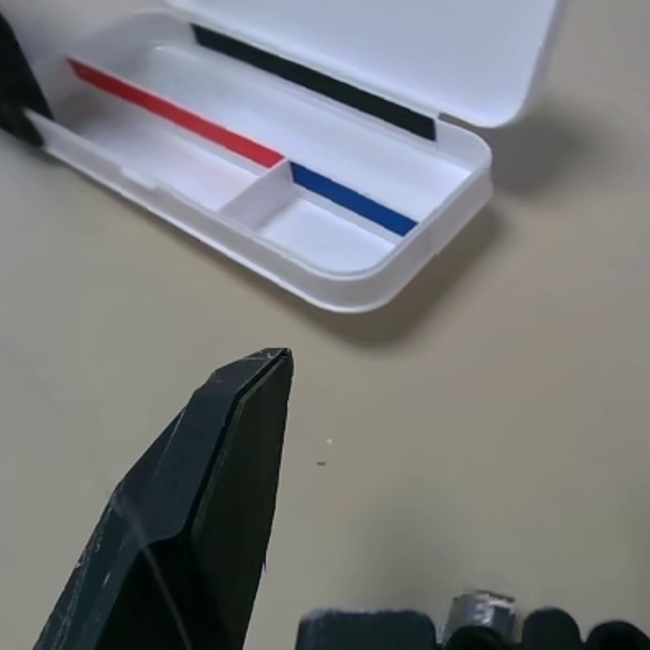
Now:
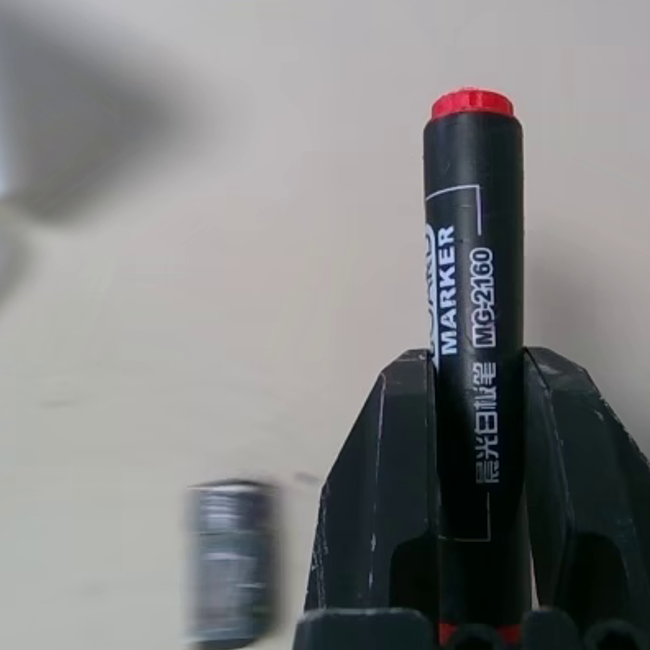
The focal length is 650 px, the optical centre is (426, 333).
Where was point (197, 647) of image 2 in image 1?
out of view
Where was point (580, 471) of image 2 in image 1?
on the gripper
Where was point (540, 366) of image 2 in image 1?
on the gripper
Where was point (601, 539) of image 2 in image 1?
on the gripper
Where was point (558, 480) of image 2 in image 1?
on the gripper
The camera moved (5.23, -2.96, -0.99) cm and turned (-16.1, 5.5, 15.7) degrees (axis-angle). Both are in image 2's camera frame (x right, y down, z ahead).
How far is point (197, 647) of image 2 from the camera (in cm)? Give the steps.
Same point in image 1: out of view, so can't triangulate
Depth by eye ≈ 17.8 cm
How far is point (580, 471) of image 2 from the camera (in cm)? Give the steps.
Same point in image 1: it moves with the camera, so can't triangulate
Depth by eye ≈ 8.8 cm
